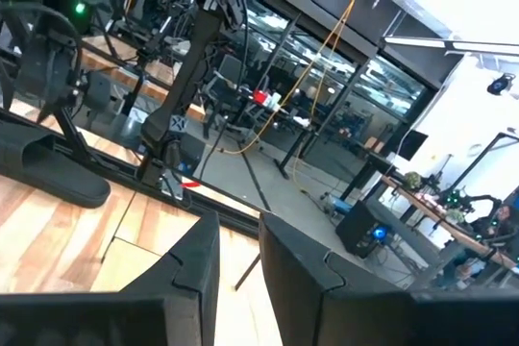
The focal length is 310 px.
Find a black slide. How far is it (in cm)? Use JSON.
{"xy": [8, 148], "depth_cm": 48.9}
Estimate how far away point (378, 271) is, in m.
3.393
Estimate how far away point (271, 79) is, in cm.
469.3
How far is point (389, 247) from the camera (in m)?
3.537
